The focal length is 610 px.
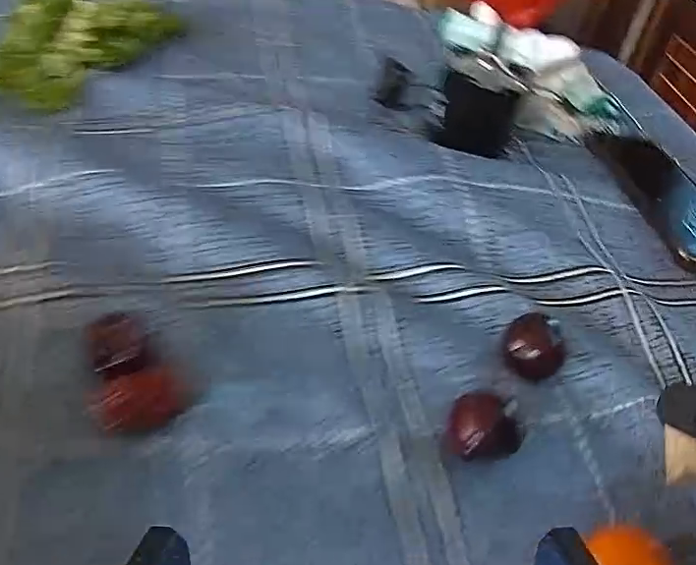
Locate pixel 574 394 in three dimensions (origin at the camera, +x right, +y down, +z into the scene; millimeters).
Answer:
(99, 47, 249)

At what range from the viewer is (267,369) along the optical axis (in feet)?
0.750

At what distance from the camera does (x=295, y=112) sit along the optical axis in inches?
14.82

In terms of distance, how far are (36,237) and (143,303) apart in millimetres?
71

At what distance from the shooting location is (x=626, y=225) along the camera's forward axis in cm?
35.7

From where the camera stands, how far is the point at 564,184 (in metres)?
0.370

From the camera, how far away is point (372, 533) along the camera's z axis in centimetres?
18.7

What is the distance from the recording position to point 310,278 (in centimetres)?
26.8

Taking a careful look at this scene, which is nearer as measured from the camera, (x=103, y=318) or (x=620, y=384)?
(x=103, y=318)

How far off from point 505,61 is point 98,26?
29.1cm

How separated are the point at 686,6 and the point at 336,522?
1.371 metres

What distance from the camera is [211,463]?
196 mm

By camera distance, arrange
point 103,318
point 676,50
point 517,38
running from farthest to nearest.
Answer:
point 676,50, point 517,38, point 103,318

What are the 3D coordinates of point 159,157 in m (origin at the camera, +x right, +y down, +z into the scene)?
(-0.102, -0.070, 0.317)

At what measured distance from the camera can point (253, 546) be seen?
0.580 feet

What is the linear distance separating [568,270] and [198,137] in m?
0.219

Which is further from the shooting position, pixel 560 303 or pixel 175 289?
pixel 560 303
